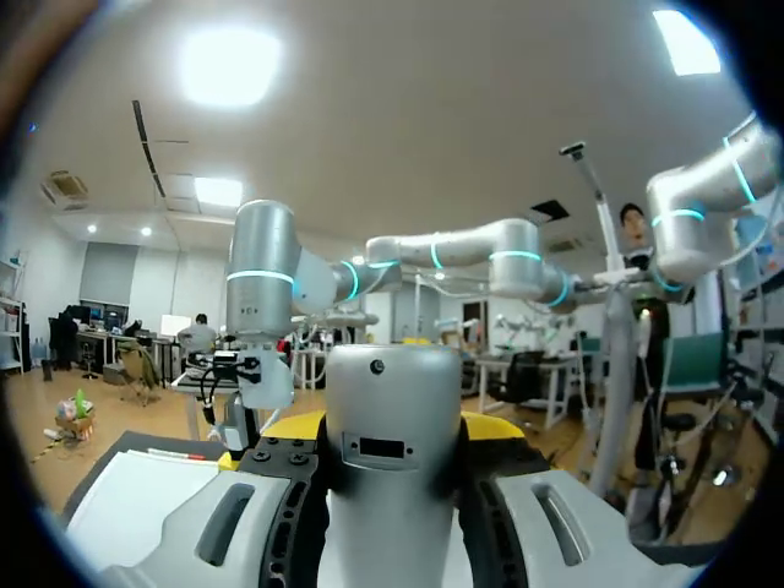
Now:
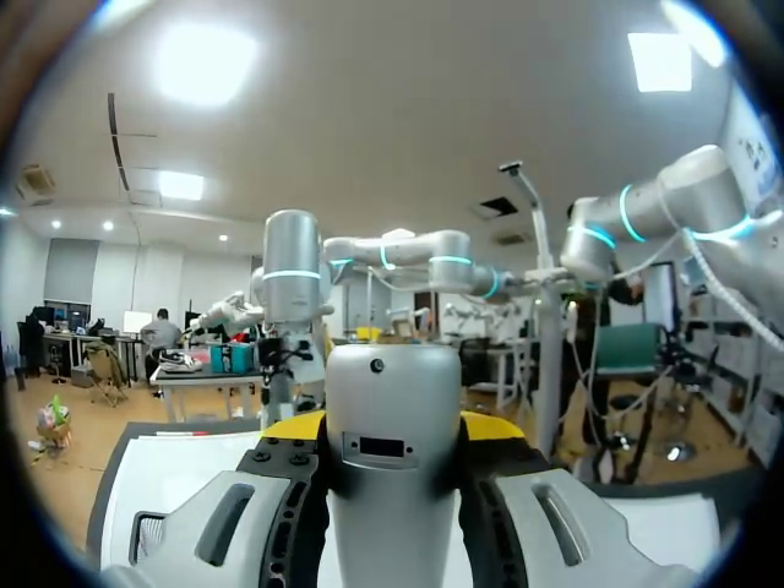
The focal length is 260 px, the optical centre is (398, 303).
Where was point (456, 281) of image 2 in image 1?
[523, 282]
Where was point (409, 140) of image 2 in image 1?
[453, 138]
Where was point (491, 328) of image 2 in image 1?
[543, 341]
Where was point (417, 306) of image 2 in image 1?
[466, 317]
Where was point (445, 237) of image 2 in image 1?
[508, 226]
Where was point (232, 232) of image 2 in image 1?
hidden
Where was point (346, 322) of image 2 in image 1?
[392, 333]
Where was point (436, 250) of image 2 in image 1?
[498, 244]
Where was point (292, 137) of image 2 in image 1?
[329, 139]
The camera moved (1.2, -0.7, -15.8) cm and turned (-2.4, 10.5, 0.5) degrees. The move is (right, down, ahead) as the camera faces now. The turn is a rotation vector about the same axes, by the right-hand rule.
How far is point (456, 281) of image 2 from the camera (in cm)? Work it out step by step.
In image 1: (523, 282)
Lens distortion: too large to triangulate
Depth by eye ≈ 72.4 cm
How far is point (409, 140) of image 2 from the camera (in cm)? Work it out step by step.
In image 1: (453, 138)
Lens distortion: too large to triangulate
Depth by eye ≈ 193.0 cm
